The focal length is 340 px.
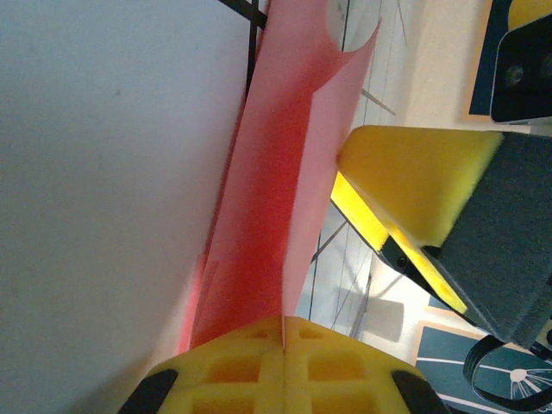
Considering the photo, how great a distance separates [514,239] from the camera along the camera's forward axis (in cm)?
8.6

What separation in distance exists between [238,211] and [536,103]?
141 mm

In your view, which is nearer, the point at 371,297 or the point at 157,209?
the point at 157,209

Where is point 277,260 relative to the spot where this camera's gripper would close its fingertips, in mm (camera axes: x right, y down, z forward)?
(-1, -19, 9)

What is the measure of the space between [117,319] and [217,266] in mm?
32

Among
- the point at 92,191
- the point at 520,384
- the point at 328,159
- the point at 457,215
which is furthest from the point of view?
the point at 520,384

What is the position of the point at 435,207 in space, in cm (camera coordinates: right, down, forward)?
(4.1, 0.0, 8.7)

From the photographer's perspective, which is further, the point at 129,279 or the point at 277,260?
the point at 277,260

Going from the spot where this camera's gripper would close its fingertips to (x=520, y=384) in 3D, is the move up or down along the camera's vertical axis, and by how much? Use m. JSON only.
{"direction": "down", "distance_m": 0.251}

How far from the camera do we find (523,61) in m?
0.15

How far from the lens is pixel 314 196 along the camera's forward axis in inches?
4.40

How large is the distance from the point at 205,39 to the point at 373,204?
6.3cm

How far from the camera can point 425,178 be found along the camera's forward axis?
0.09m

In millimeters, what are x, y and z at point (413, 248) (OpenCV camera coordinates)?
(39, 11, 95)

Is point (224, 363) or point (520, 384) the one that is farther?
point (520, 384)

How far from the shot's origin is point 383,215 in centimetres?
10.0

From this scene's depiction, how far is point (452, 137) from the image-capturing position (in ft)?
0.29

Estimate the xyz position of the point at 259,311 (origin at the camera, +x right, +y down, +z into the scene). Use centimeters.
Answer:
(-0.5, 3.0, 10.1)

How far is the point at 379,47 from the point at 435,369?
60.8 centimetres

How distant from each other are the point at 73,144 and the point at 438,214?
3.19 inches

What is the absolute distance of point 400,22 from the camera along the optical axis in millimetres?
388

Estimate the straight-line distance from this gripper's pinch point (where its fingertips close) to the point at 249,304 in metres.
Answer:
0.01

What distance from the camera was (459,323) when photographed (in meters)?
0.62

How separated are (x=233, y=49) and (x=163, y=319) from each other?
2.57 inches

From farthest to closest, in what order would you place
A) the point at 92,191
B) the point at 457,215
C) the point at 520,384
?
the point at 520,384 → the point at 457,215 → the point at 92,191

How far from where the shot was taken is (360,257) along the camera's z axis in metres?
0.43

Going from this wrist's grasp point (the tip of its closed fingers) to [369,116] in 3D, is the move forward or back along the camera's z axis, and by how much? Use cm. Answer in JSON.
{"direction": "forward", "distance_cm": 20.3}
